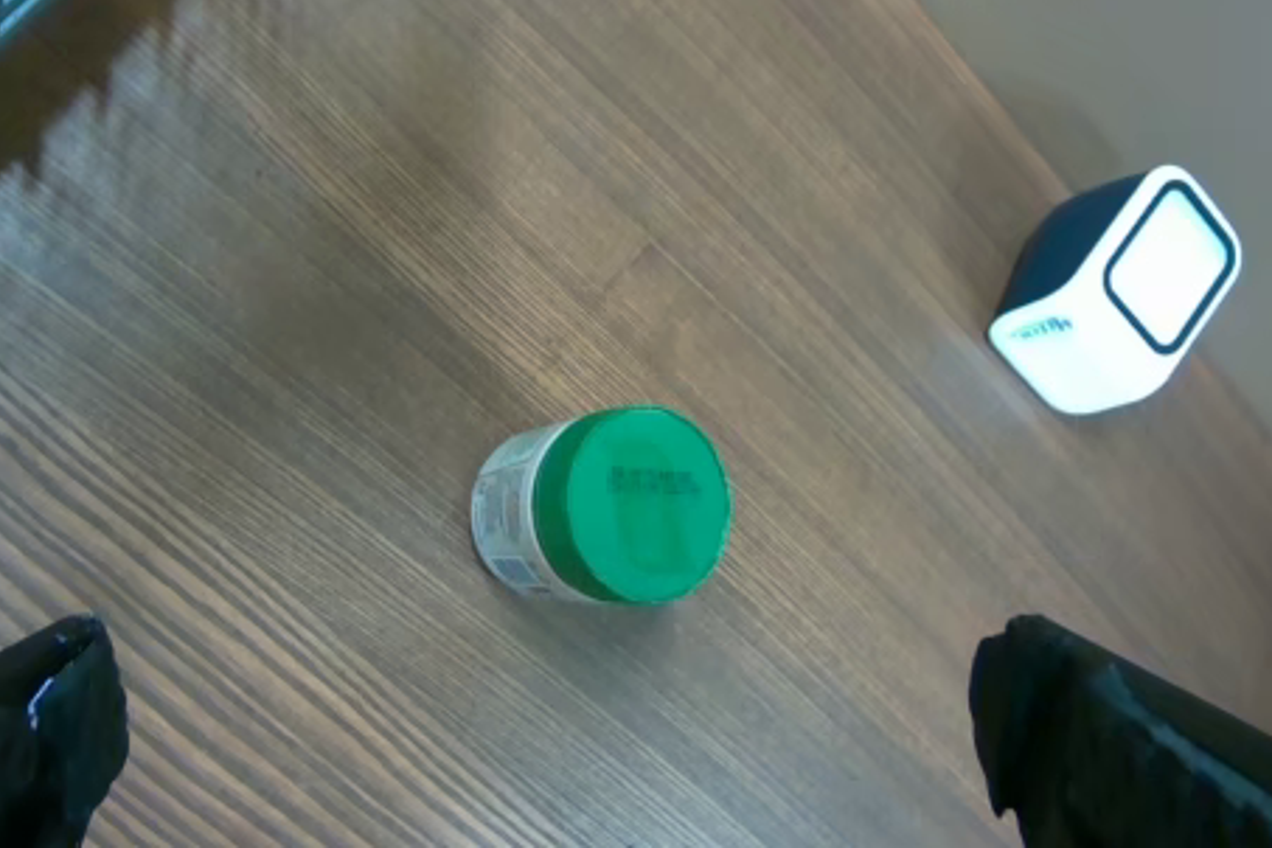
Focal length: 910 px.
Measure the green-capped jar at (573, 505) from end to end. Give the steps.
Actual size ~ 9.8 cm
Edges: (473, 505), (728, 505)
Size in the image = 728 - 473 = 255 px
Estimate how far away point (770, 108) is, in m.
0.492
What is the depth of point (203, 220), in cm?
33.7
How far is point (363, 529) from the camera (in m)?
0.342
